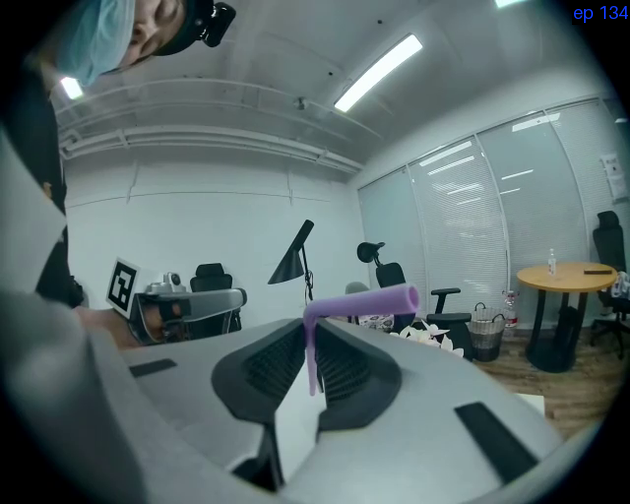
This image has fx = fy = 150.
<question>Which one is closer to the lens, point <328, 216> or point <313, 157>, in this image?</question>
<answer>point <313, 157></answer>
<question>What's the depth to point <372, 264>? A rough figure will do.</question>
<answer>271 centimetres</answer>
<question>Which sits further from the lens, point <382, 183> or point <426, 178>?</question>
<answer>point <382, 183></answer>
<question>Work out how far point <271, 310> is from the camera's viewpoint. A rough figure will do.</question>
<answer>198 centimetres</answer>
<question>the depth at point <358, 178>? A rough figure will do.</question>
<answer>283 centimetres</answer>
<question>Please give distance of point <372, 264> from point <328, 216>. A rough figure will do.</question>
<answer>124 centimetres</answer>
